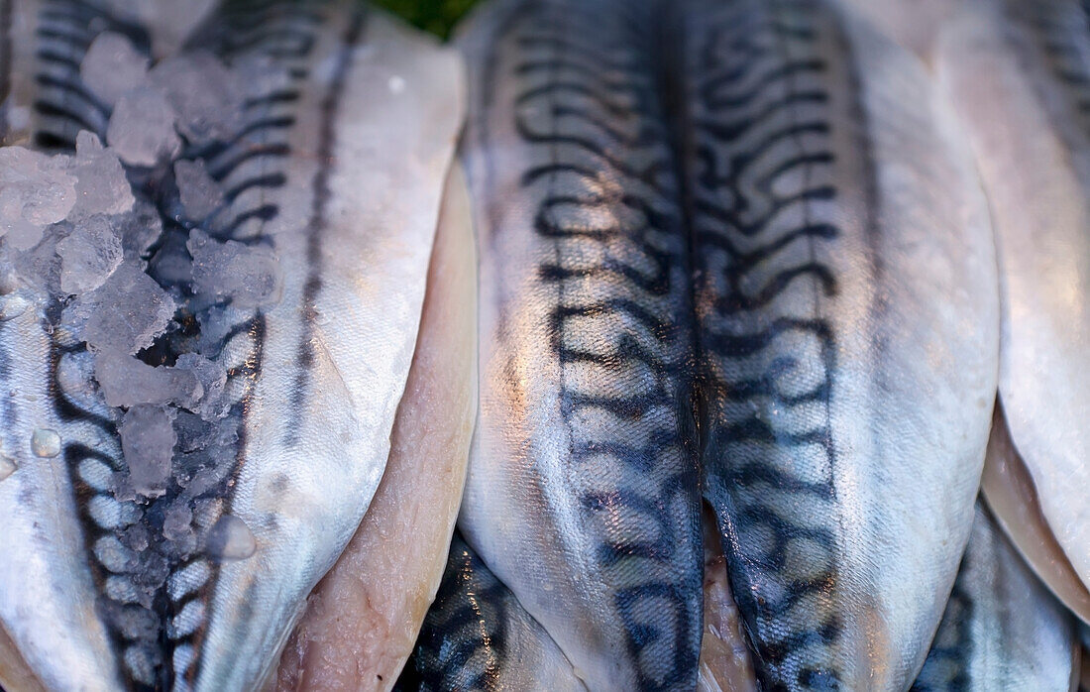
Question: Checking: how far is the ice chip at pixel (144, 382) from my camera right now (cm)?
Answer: That's 17.8 cm.

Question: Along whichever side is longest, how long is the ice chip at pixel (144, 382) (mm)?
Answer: Maybe 20 mm.

